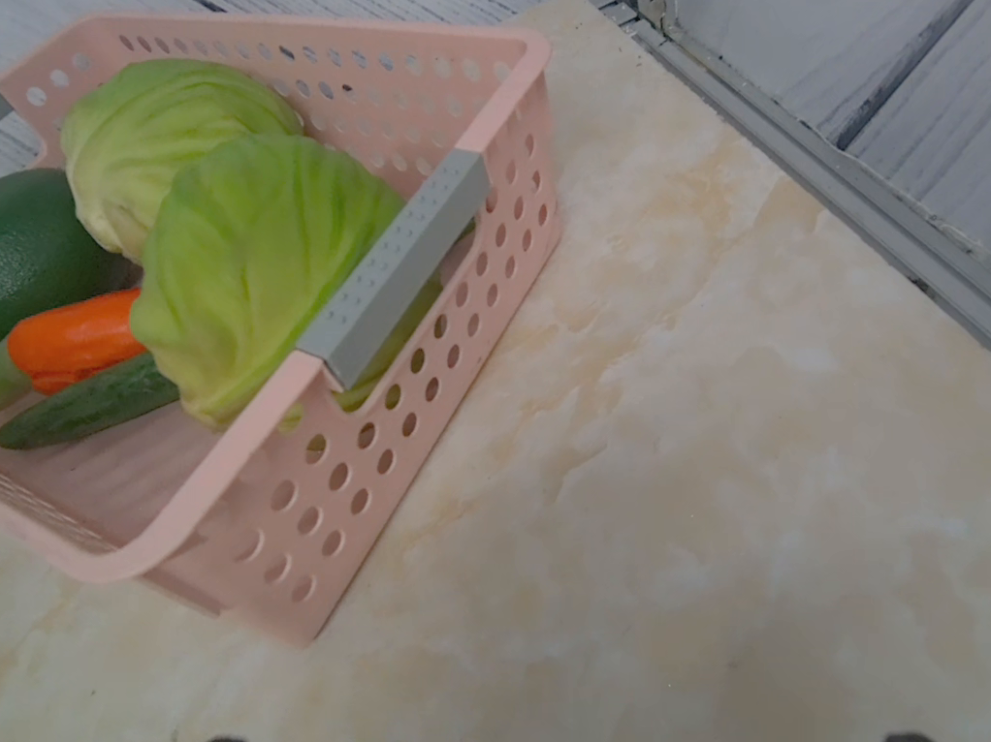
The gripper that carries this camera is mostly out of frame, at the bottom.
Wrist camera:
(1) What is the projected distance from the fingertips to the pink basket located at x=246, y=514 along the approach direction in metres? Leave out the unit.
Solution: 0.06
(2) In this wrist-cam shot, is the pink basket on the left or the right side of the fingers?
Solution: left
